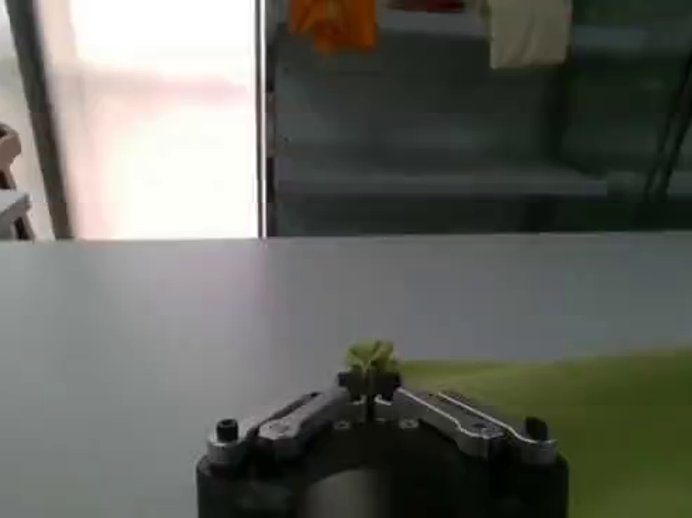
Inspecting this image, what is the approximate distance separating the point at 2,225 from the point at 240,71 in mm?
1080

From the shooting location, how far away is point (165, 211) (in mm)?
1673

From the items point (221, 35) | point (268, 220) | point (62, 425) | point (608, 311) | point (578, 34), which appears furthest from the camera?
point (221, 35)

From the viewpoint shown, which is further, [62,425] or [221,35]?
[221,35]

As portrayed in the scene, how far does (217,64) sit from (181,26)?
0.150m

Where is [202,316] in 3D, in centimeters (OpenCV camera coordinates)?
(-12.5, 5.0, 40.1)

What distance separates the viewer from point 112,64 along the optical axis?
146.8 centimetres

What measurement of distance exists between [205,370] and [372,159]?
41.48 inches

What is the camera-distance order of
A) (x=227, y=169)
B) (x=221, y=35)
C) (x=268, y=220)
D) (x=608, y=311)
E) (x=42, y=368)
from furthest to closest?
(x=227, y=169) > (x=221, y=35) > (x=268, y=220) > (x=608, y=311) > (x=42, y=368)

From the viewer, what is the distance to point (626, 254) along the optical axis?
23.62 inches

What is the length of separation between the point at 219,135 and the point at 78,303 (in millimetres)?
1284

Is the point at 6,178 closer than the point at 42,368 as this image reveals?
No

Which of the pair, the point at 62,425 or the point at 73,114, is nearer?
the point at 62,425

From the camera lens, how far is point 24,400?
0.293 metres

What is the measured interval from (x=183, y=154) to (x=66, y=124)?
0.381 m

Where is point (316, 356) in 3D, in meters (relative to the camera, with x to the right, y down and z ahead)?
(-0.023, 0.076, 0.358)

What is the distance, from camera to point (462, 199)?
157.4 centimetres

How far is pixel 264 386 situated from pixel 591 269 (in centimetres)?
42.1

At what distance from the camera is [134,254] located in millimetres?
507

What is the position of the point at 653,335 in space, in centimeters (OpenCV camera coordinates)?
(27.3, 6.9, 41.5)

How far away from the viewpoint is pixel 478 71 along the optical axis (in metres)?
1.455

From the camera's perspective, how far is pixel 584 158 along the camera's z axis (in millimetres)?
1394

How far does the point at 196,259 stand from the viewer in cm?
50.6
